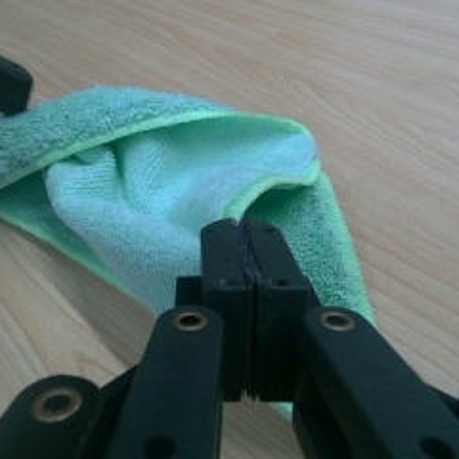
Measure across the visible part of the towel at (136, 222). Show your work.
Real span ≈ 9.0 cm
Opposite edges: (126, 293), (155, 92)
Apparent span = √((155 − 126)² + (293 − 92)²) = 203 px
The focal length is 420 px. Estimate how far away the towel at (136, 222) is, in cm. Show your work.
Distance from the camera = focal length × real span ÷ apparent span = 420 × 9.0 ÷ 203 = 18.6 cm
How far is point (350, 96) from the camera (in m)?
0.287
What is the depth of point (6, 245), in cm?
21.9
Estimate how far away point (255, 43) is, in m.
0.349
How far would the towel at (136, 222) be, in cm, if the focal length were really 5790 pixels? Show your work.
Distance from the camera = focal length × real span ÷ apparent span = 5790 × 9.0 ÷ 203 = 256.7 cm
